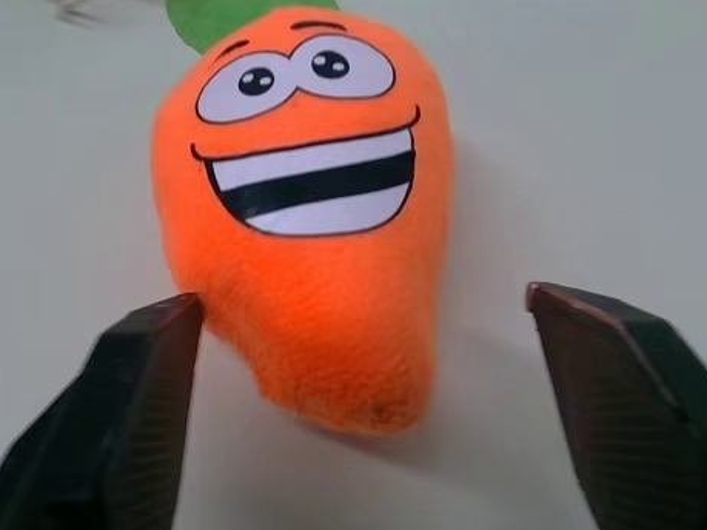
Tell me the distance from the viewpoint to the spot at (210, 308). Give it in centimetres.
10.8 centimetres
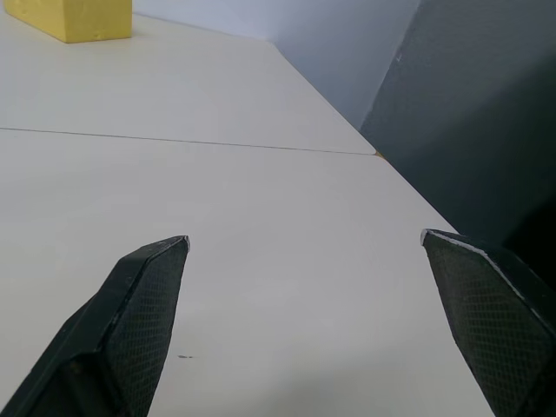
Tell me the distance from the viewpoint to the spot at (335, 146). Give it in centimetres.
38.3 centimetres
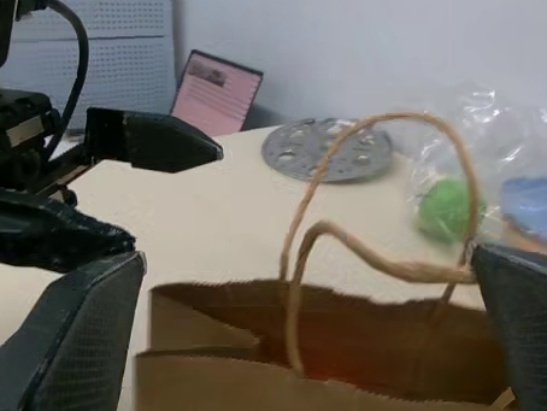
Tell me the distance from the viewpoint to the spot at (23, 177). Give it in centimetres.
19.6 centimetres
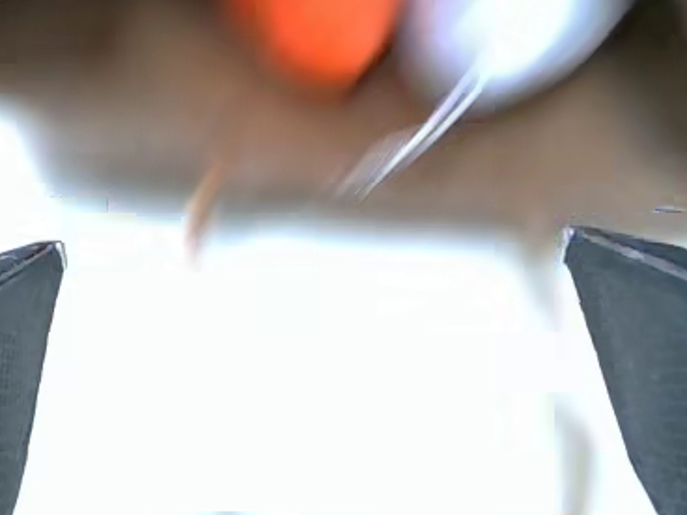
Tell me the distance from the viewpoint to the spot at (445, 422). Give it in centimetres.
17.2 centimetres
